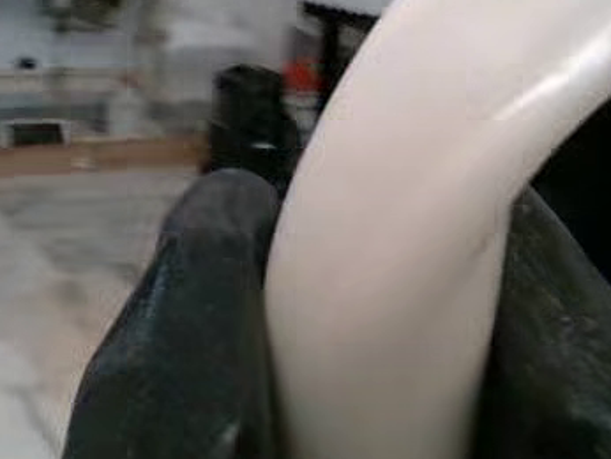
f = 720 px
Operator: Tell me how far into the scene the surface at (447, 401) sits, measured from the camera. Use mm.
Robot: 64
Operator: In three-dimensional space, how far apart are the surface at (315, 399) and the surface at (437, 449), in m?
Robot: 0.012
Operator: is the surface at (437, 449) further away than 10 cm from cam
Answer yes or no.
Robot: no
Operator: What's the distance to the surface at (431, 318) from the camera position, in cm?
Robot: 6.1
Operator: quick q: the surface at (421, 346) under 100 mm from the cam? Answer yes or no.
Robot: yes
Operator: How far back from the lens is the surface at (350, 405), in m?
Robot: 0.064
